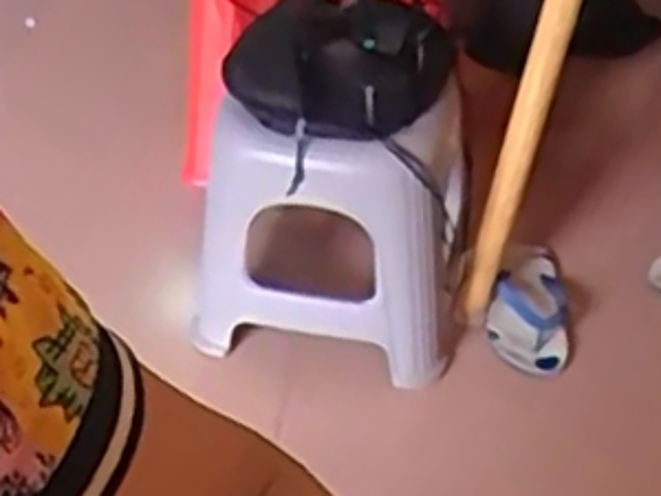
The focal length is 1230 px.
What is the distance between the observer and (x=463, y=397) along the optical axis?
1.567 meters

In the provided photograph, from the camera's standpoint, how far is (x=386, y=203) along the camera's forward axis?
52.21 inches

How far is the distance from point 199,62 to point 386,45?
1.237 feet

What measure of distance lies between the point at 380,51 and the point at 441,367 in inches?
15.17

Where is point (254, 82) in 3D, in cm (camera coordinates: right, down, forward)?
(-8.4, -18.2, 135.3)

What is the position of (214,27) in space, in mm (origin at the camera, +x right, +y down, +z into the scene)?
(-155, -295, 1641)

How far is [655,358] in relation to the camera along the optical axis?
154.6 cm

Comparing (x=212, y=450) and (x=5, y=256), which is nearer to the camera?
(x=5, y=256)

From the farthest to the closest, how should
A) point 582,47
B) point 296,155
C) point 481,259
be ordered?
point 582,47
point 481,259
point 296,155

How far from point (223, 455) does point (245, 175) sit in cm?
107.0

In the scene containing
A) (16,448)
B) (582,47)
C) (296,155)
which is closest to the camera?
(16,448)

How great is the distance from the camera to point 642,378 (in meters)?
1.532

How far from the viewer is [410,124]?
1.352 metres

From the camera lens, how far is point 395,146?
1321mm

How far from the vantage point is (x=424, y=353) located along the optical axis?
142.5 cm

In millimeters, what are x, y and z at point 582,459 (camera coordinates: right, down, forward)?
(306, 256, 1504)

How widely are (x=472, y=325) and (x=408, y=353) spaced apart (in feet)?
0.590

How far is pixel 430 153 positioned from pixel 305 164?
15.8cm

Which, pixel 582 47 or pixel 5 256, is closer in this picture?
pixel 5 256

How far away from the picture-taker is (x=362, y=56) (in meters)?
1.387

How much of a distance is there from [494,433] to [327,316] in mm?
284

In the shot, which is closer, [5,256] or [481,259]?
[5,256]

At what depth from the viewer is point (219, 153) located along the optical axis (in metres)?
1.424
